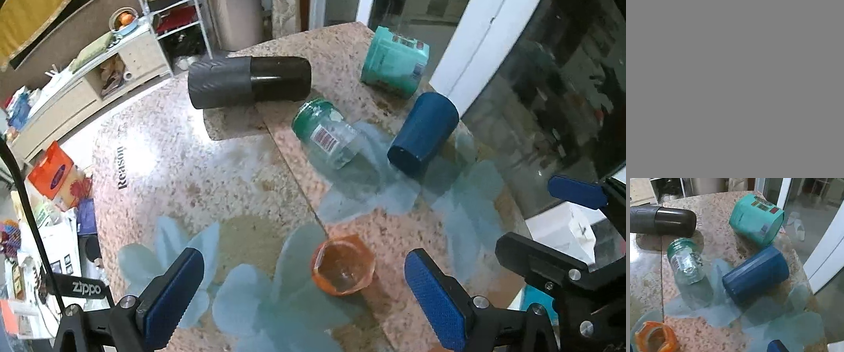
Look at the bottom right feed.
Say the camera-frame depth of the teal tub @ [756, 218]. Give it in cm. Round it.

About 33 centimeters from the camera.

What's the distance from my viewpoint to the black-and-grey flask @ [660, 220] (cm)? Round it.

The black-and-grey flask @ [660, 220] sits about 35 centimeters away.

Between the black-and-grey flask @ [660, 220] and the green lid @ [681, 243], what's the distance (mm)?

Around 97 millimeters, point to point.

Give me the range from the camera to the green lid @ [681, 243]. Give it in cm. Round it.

I'd say 31 centimeters.

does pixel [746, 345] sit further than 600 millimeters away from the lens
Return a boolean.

false

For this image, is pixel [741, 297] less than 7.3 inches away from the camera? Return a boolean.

false

